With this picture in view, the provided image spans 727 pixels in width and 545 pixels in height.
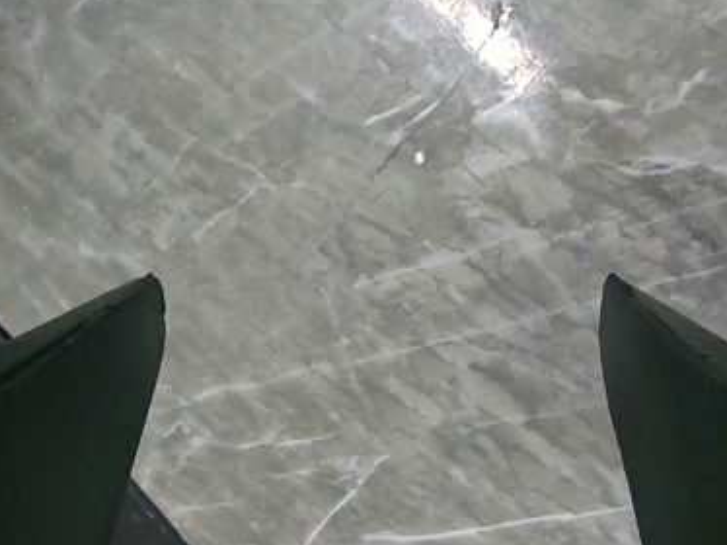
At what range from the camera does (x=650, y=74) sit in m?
0.208

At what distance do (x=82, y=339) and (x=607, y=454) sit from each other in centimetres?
19.9

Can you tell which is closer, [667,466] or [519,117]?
[667,466]

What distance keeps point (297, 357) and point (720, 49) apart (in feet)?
0.650

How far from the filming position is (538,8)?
0.217m

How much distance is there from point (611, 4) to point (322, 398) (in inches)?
7.52

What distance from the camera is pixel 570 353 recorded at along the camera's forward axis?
0.255m

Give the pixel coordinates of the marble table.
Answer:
[351, 32]

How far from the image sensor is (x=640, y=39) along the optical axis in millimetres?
206

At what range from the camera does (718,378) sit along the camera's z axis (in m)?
0.093

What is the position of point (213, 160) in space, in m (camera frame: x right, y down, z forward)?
(-0.059, -0.045, 0.304)

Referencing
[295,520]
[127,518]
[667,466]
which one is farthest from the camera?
[127,518]

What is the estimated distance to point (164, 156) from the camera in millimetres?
317

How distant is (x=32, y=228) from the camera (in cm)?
38.0

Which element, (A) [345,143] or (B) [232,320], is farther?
(B) [232,320]

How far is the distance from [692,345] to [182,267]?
261 mm

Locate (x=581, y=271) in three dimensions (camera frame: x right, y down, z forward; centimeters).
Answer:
(7.0, 0.0, 24.2)

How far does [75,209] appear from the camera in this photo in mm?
358
